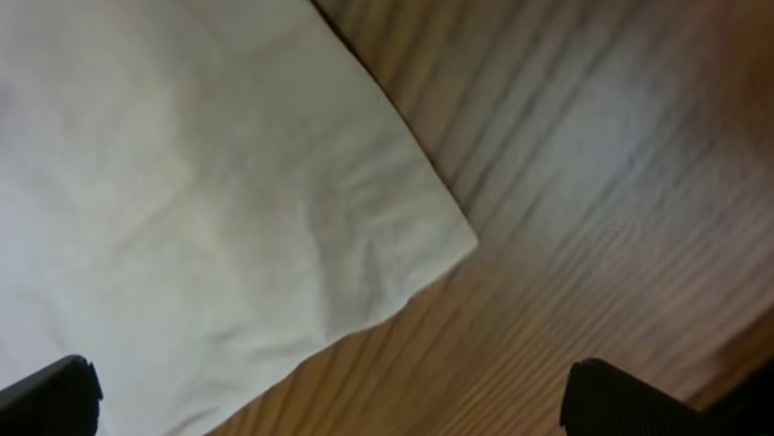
The horizontal and vertical correction to target the beige cloth @ (x=144, y=195) is 0.064 m to the left and 0.001 m up.
For the fingertips to be even with the beige cloth @ (x=144, y=195), the arm must advance 0.085 m.
